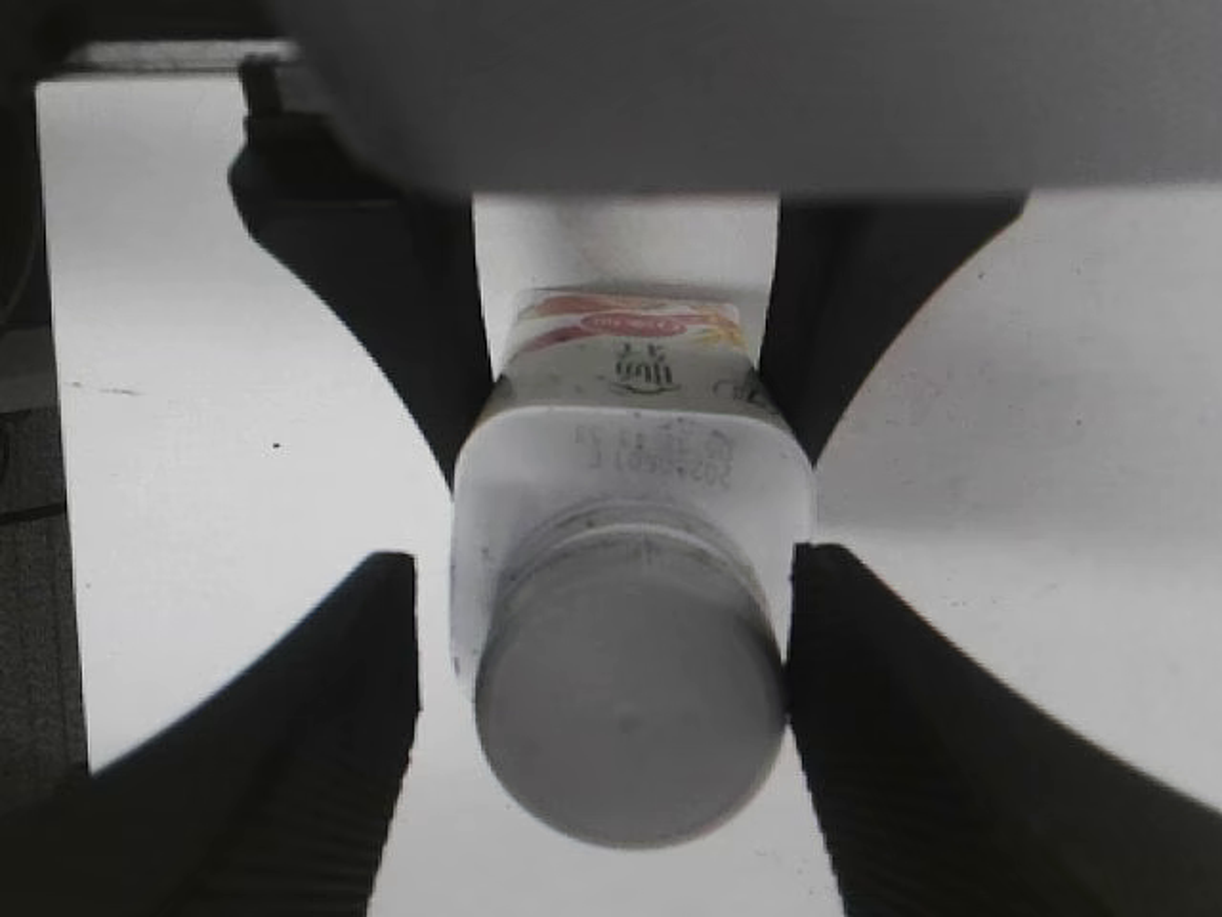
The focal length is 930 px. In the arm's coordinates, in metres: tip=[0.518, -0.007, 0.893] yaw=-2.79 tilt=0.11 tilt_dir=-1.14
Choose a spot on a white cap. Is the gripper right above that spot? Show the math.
White cap: at (631, 707)
Going straight down, the gripper lands at: (606, 620)
Offset right in the picture ~ 0.003 m
Offset up in the picture ~ -0.007 m
Picture right, in the arm's axes = (cos(yaw), sin(yaw)) = (cos(-2.79), sin(-2.79)) = (-0.939, -0.344)
Picture up, in the arm's axes = (-sin(yaw), cos(yaw)) = (0.344, -0.939)
Move = offset right * picture right + offset up * picture up = 0.003 * (-0.939, -0.344) + (-0.007) * (0.344, -0.939) = (-0.005, 0.006) m
Goal = tip + move = (0.518, -0.007) + (-0.005, 0.006) = (0.513, -0.001) m
Distance to move = sqrt((-0.005)**2 + 0.006**2) = 0.008 m
Lined up (within 0.02 m)? 0.008 < 0.02, so yes
